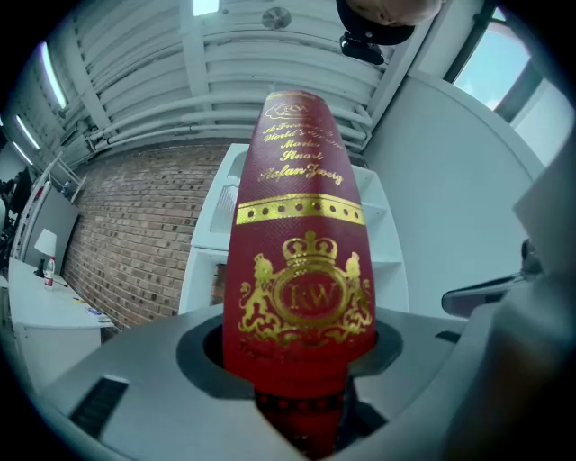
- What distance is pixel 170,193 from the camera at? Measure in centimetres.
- 89.3cm
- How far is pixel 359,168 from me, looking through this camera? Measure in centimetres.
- 83.1cm
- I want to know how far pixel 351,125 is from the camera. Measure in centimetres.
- 131.0cm
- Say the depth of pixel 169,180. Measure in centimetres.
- 94.3cm
